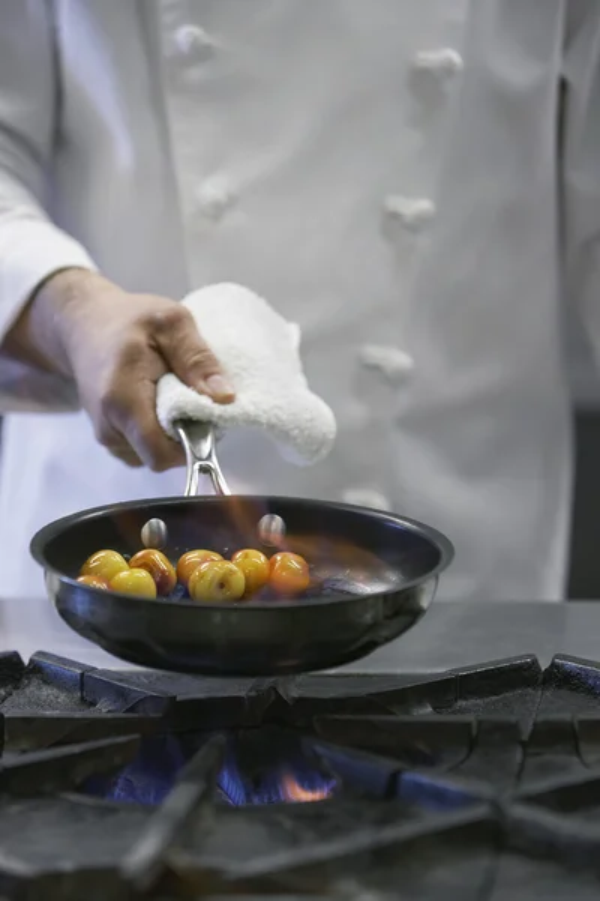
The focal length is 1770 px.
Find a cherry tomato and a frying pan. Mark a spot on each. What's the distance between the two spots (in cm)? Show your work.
Cherry tomato: pixel (216, 581), depth ≈ 98.0 cm
Frying pan: pixel (248, 631), depth ≈ 88.4 cm
Difference in the image plane ≈ 2.7 cm
Depth difference = 98.0 − 88.4 = 9.6 cm
Straight-line distance = √(difference in the image plane² + depth difference²) = √(2.7² + 9.6²) = 10.0 cm
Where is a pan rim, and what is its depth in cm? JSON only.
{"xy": [245, 497], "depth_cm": 105.1}
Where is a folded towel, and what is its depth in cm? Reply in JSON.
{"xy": [252, 376], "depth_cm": 120.8}
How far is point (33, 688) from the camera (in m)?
1.037
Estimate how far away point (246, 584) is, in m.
1.003
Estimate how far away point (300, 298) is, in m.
1.518
